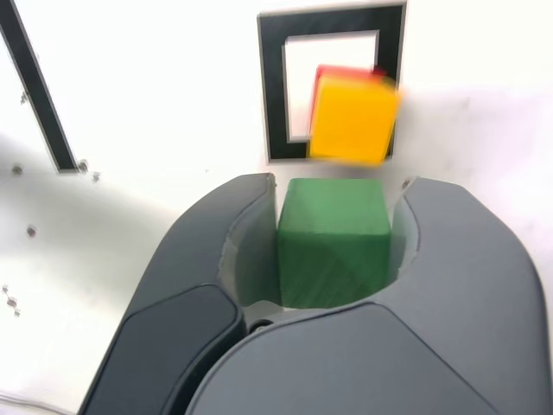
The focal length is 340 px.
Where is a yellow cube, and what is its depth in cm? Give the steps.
Position in the image: (356, 110)
Edges: (314, 114), (393, 124)
Size in the image = √((393 − 314)² + (124 − 114)²) = 80 px
True size ≈ 4.1 cm
Depth = focal length × true size / size in the image = 340 × 4.1 / 80 = 17.4 cm
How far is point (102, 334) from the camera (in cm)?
39.9
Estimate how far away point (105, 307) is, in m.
0.38
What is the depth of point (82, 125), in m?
0.28
